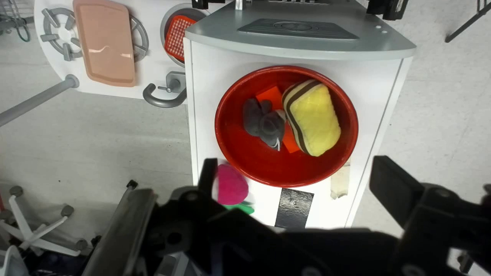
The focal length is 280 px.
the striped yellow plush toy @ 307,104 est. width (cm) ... 4.7
